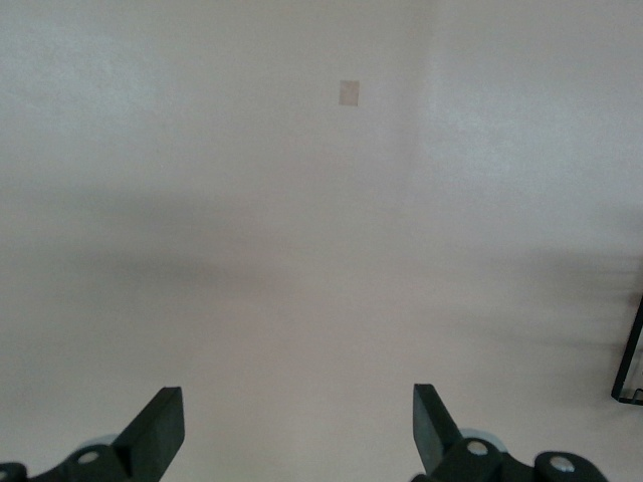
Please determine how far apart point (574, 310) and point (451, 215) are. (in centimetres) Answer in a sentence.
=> The segment joining point (574, 310) and point (451, 215) has a length of 23.2 cm.
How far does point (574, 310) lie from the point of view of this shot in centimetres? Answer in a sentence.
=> The z-distance from the camera to point (574, 310) is 54.9 cm.
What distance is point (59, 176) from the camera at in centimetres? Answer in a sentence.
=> Relative to the camera, point (59, 176) sits at a depth of 49.2 cm.
